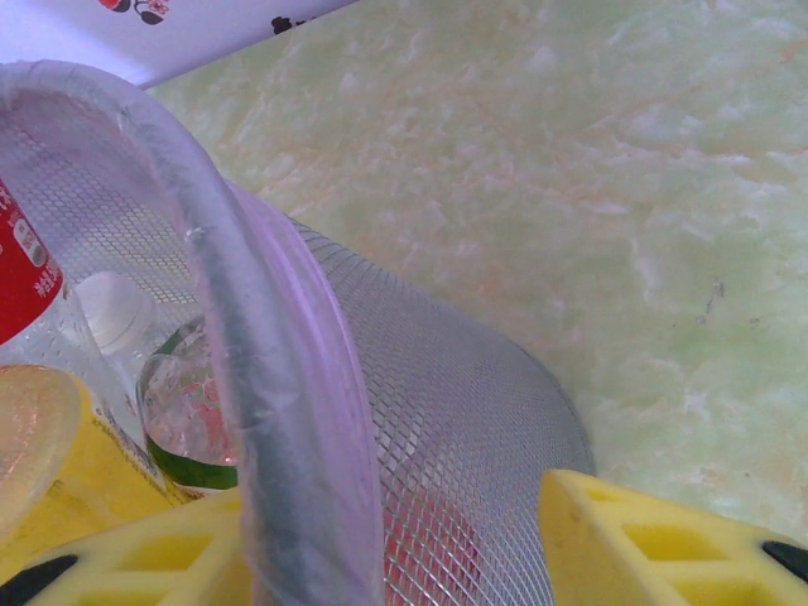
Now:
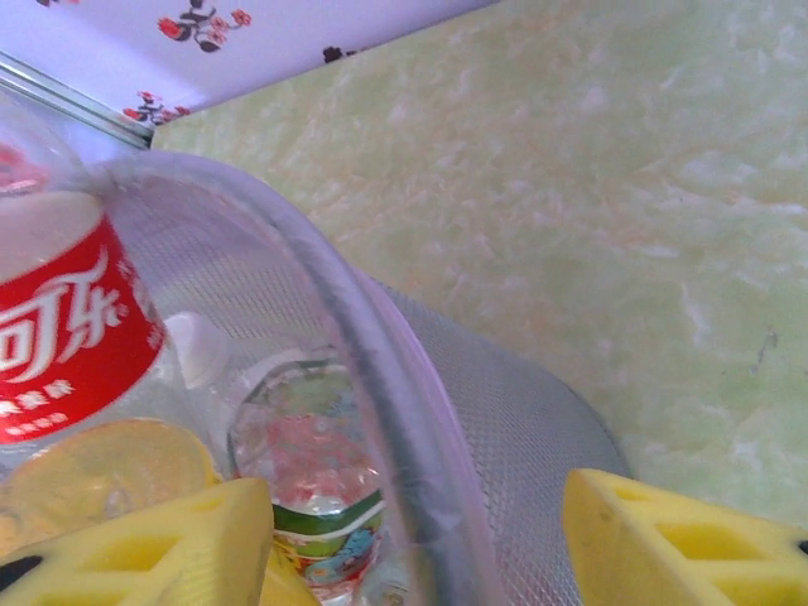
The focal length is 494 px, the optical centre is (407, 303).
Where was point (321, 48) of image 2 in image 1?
[269, 19]
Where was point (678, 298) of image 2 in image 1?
[628, 254]
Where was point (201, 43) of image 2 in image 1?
[142, 14]
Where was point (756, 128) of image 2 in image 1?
[701, 79]
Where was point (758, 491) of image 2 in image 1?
[707, 441]
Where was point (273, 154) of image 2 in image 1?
[223, 130]
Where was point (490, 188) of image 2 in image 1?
[442, 153]
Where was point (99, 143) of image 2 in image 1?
hidden
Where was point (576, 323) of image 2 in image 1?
[529, 285]
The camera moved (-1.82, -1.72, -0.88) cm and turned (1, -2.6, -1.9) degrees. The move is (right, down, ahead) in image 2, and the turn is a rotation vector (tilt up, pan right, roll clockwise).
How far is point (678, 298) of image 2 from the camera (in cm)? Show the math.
Same point in image 1: (628, 254)
Lens distortion: small
Corrected for the turn = (628, 254) rotated by (-1, 2.6, 1.9) degrees = (657, 270)
Parallax in y = 270 - 298 = -28 px
Pixels from centre = 270 - 303 = -33 px
Depth = (focal length * move down - pixels from centre * move ahead) / parallax = (494 * (-1.72) - (-33) * (-0.88)) / (-28) = (-849.68 - 29.04) / (-28) = -878.72 / (-28) = 31.4 cm
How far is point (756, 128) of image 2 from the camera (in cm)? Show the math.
Same point in image 1: (701, 79)
Lens distortion: small
Corrected for the turn = (701, 79) rotated by (-1, 2.6, 1.9) degrees = (737, 93)
Parallax in y = 93 - 128 = -35 px
Pixels from centre = 93 - 303 = -210 px
Depth = (focal length * move down - pixels from centre * move ahead) / parallax = (494 * (-1.72) - (-210) * (-0.88)) / (-35) = (-849.68 - 184.8) / (-35) = -1034.48 / (-35) = 29.6 cm
